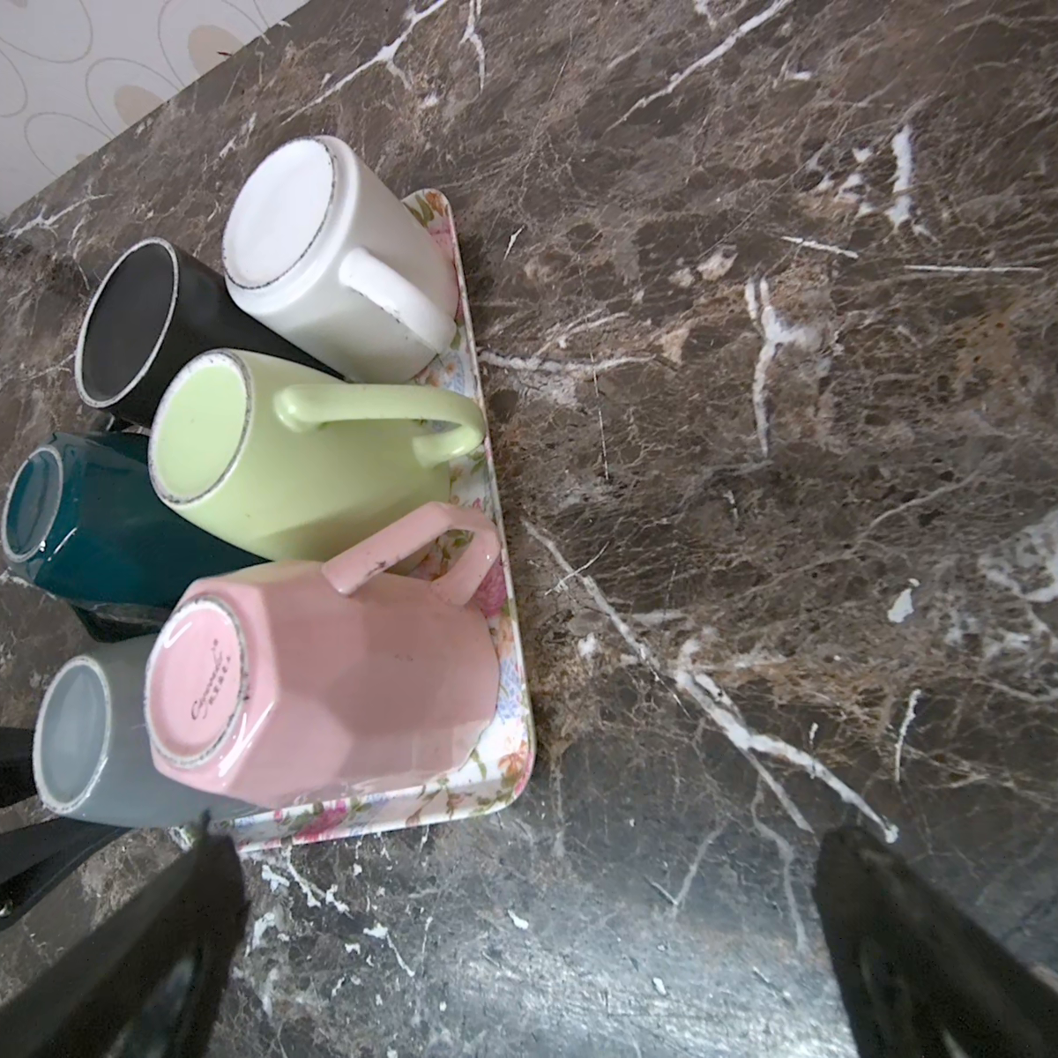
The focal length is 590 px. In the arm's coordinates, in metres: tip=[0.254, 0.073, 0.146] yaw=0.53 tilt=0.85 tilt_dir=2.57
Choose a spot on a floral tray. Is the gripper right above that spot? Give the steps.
Floral tray: pixel (485, 805)
Where the gripper would land: (712, 774)
Error right in the image ≈ -0.084 m
Error up in the image ≈ -0.013 m
Image right, in the arm's axes = (cos(yaw), sin(yaw)) = (cos(0.53), sin(0.53)) = (0.863, 0.506)
Image up, in the arm's axes = (-sin(yaw), cos(yaw)) = (-0.506, 0.863)
Move = error right × image right + error up × image up = -0.084 × (0.863, 0.506) + (-0.013) × (-0.506, 0.863) = (-0.066, -0.054) m
Goal = tip + move = (0.254, 0.073) + (-0.066, -0.054) = (0.188, 0.019) m
Distance to move = √((-0.066)² + (-0.054)²) = 0.085 m
Lined up (within 0.02 m)? 0.085 ≥ 0.02, so no
